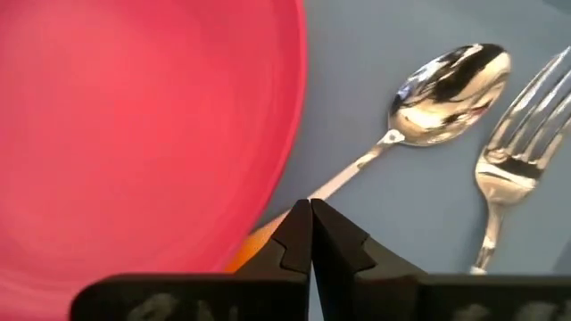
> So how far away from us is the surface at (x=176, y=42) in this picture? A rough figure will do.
Somewhere near 0.16 m.
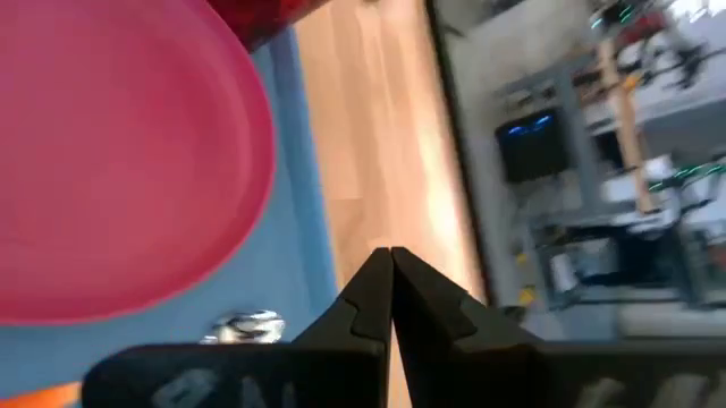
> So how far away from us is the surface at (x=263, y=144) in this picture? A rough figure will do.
Somewhere near 0.32 m.
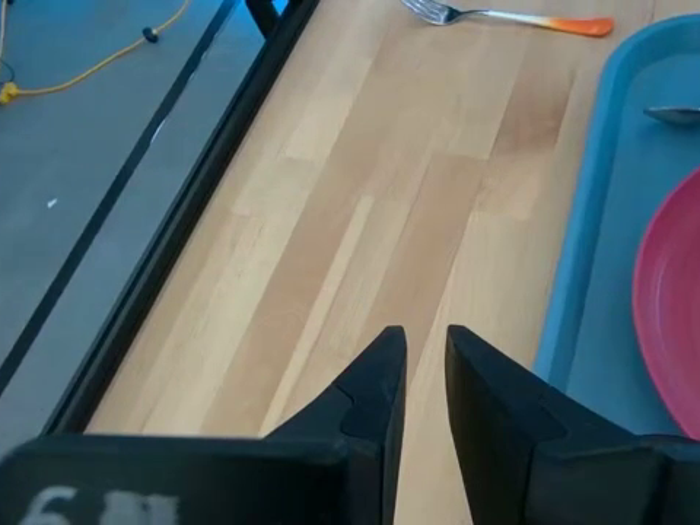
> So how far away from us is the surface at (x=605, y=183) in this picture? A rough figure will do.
Somewhere near 0.34 m.
